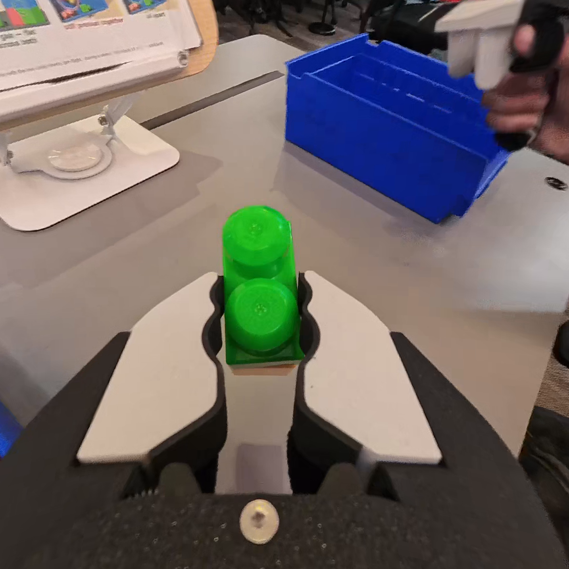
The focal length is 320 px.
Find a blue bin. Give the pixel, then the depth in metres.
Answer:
(378,149), 0.425 metres

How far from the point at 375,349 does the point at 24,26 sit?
35.1 cm

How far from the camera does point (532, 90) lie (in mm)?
311

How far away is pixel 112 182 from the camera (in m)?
0.392

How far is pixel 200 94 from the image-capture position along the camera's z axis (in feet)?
1.860

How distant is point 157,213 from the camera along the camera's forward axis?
378 millimetres

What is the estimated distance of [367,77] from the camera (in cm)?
57.4

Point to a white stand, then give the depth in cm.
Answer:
(69, 173), 38.4 cm

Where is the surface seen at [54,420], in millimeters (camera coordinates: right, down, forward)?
(-49, 29, 64)

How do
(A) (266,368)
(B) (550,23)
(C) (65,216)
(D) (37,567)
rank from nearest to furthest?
(D) (37,567) < (A) (266,368) < (B) (550,23) < (C) (65,216)

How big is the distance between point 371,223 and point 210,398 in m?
0.389

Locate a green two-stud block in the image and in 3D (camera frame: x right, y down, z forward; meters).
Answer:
[256,248], at (-0.011, -0.013, 0.119)

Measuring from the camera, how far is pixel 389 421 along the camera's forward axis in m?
0.068

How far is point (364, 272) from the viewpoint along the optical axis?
0.370 meters

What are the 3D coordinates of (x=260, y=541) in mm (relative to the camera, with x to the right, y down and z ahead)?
(-4, 38, 45)

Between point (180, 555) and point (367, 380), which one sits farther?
point (367, 380)

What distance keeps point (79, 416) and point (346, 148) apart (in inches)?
18.18

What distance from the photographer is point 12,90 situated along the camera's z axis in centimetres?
23.9

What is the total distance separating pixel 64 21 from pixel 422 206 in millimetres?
417

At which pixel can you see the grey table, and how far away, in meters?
(89, 289), 0.301 meters

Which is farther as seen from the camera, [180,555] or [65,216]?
[65,216]
